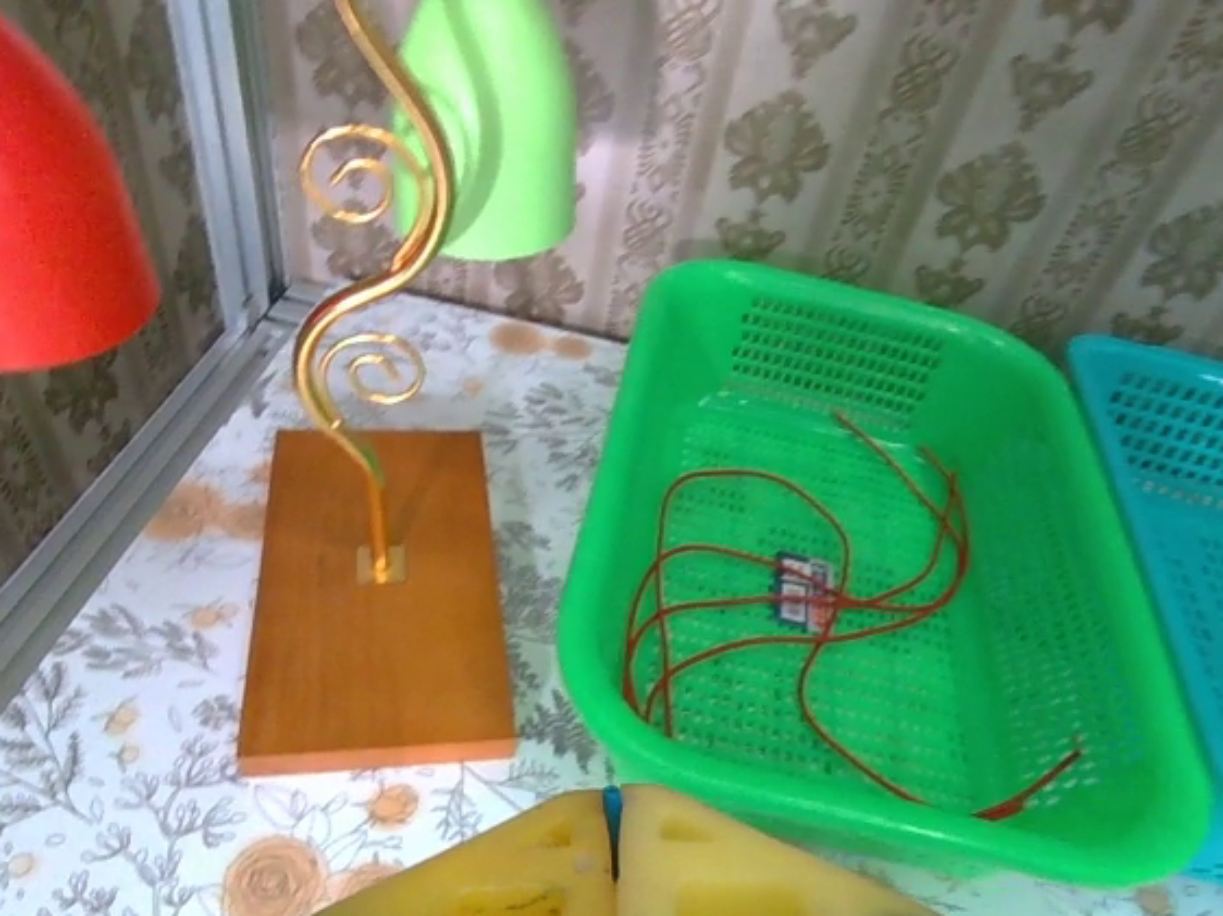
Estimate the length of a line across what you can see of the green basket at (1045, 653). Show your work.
True span ≈ 26.2 cm
Edge pixels: (589, 503), (1163, 647)
Apparent span = √((1163 − 589)² + (647 − 503)²) = 592 px
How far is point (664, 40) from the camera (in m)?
0.51
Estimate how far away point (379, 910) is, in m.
0.07
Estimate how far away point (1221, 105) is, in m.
0.48
